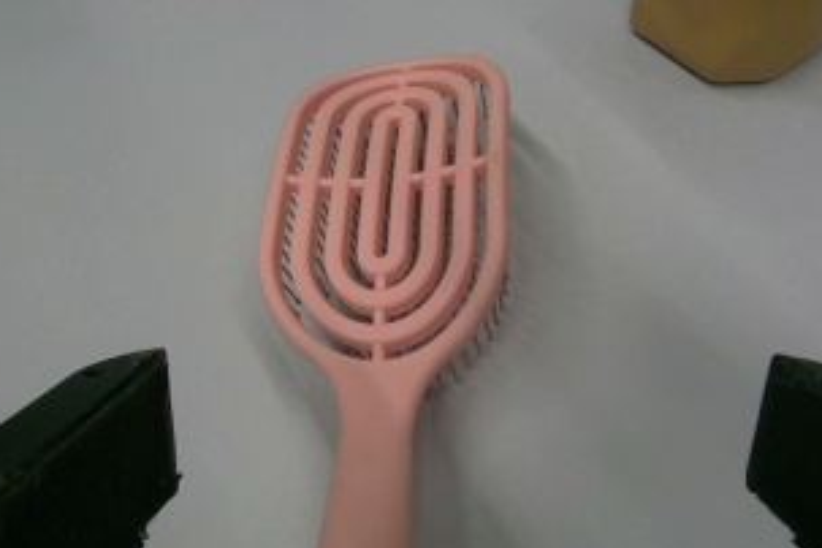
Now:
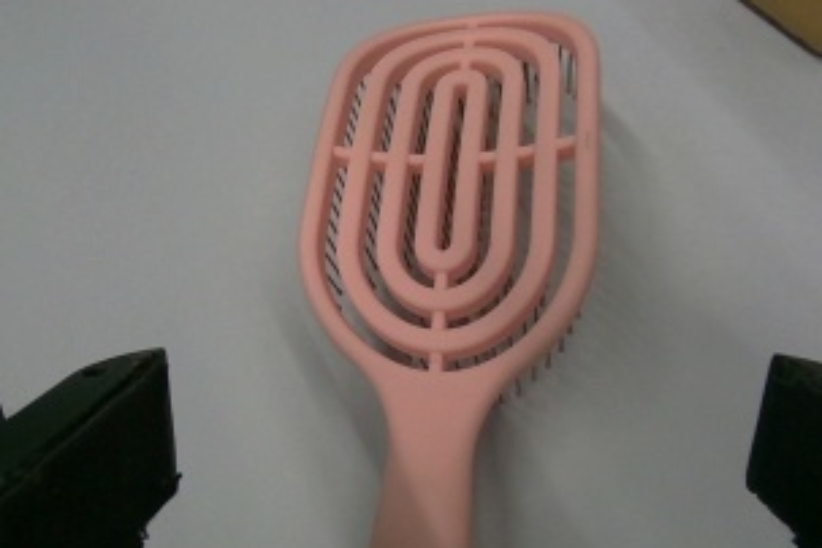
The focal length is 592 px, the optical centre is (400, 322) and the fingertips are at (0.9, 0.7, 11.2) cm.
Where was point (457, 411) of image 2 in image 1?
[397, 392]
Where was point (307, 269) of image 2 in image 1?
[266, 279]
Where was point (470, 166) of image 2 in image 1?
[403, 186]
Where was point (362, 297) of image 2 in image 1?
[314, 301]
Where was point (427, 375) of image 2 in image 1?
[371, 364]
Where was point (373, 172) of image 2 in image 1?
[321, 194]
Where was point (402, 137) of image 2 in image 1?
[345, 164]
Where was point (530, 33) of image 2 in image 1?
[451, 73]
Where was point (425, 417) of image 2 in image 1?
[369, 400]
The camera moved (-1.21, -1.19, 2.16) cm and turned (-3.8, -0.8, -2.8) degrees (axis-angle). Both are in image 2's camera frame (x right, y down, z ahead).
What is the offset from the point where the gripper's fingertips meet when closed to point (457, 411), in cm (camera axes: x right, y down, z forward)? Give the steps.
In image 1: (397, 392)
Lens distortion: small
Corrected for the turn = (397, 392) rotated by (3.8, 0.8, 2.8) degrees = (403, 352)
Parallax in y = 352 - 411 = -59 px
Pixels from centre = 352 - 322 = 30 px
Depth = (focal length * move down - pixels from centre * move ahead) / parallax = (592 * (-1.19) - 30 * 2.16) / (-59) = (-704.48 - 64.8) / (-59) = -769.28 / (-59) = 13.0 cm
Right of the camera = (x - centre x) * depth / focal length = (457 - 400) * 13.0 / 592 = 1.3 cm
Down from the camera = (y - centre y) * depth / focal length = (411 - 322) * 13.0 / 592 = 2.0 cm
Offset = (right, down, depth) - fingertips = (1.3, 2.0, 13.0) - (0.9, 0.7, 11.2) = (0.4, 1.3, 1.8) cm
Between the fingers? maybe
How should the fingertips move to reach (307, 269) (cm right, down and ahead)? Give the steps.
In image 1: (266, 279)
Lens distortion: small
Corrected for the turn = (266, 279) rotated by (3.8, 0.8, 2.8) degrees = (277, 233)
Parallax in y = 233 - 269 = -36 px
Pixels from centre = 233 - 322 = -89 px
Depth = (focal length * move down - pixels from centre * move ahead) / parallax = (592 * (-1.19) - (-89) * 2.16) / (-36) = (-704.48 - (-192.24)) / (-36) = -512.24 / (-36) = 14.2 cm
Right of the camera = (x - centre x) * depth / focal length = (307 - 400) * 14.2 / 592 = -2.2 cm
Down from the camera = (y - centre y) * depth / focal length = (269 - 322) * 14.2 / 592 = -1.3 cm
Offset = (right, down, depth) - fingertips = (-2.2, -1.3, 14.2) - (0.9, 0.7, 11.2) = (-3.1, -2.0, 3.0) cm
Between the fingers? no
